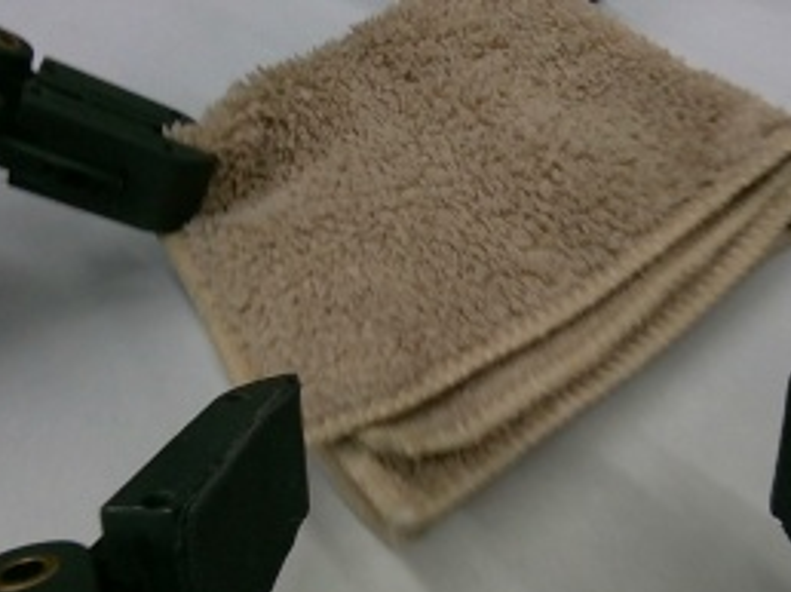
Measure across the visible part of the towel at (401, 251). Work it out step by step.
True size ≈ 13.1 cm
Edge pixels: (237, 378), (663, 52)
Size in the image = √((663 − 237)² + (378 − 52)²) = 536 px
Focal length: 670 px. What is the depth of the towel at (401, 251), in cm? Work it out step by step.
Distance = focal length × true size / size in the image = 670 × 13.1 / 536 = 16.4 cm
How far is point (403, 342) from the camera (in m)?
0.139
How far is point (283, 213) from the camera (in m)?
0.166
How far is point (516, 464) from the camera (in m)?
0.137
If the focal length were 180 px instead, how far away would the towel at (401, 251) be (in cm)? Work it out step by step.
Distance = focal length × true size / size in the image = 180 × 13.1 / 536 = 4.4 cm
